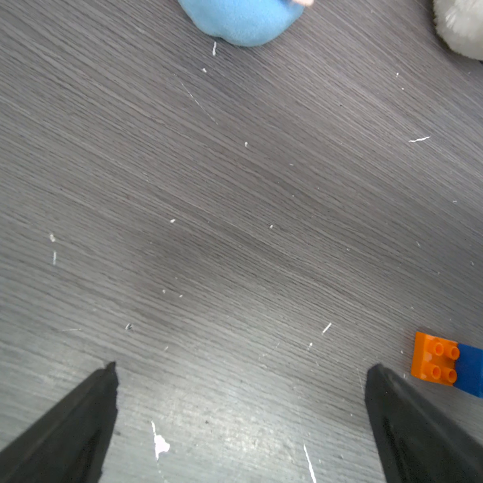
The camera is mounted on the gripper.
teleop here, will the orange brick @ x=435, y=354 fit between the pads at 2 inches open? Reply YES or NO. YES
